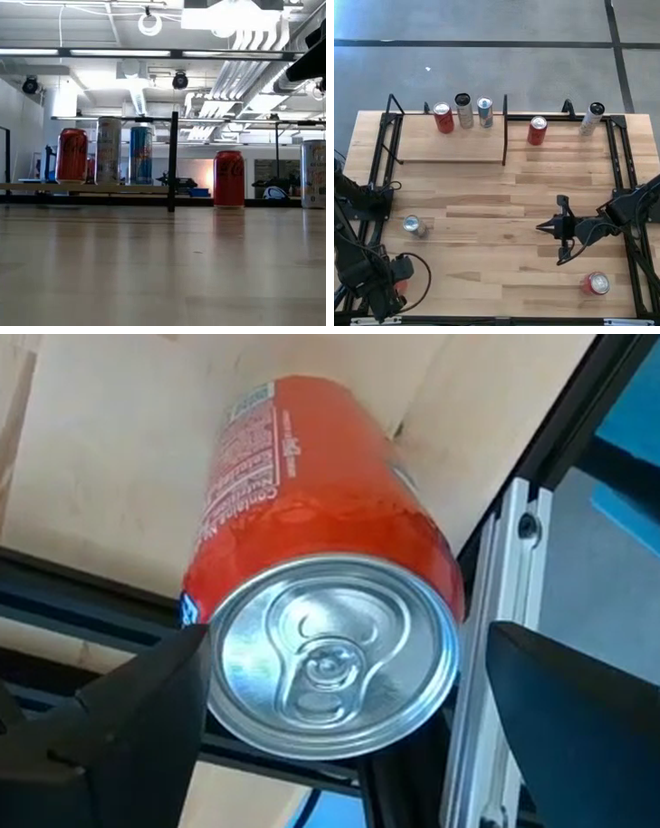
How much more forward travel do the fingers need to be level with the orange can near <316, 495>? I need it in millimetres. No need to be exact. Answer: ~15 mm.
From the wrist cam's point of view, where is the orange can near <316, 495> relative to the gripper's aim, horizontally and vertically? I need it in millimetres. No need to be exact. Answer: 7 mm to the left; 27 mm up.
